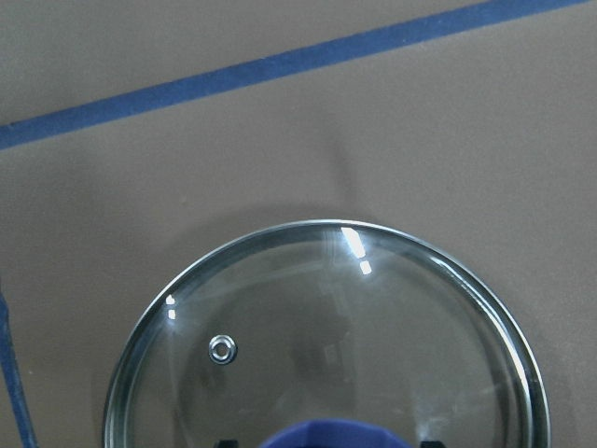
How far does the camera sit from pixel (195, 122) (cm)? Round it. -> 18 cm
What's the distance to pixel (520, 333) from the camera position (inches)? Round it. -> 7 in
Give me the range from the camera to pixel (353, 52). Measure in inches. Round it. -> 7 in
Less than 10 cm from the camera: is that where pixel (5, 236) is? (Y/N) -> N
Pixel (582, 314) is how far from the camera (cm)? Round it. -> 18 cm
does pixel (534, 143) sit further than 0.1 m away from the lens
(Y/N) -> Y
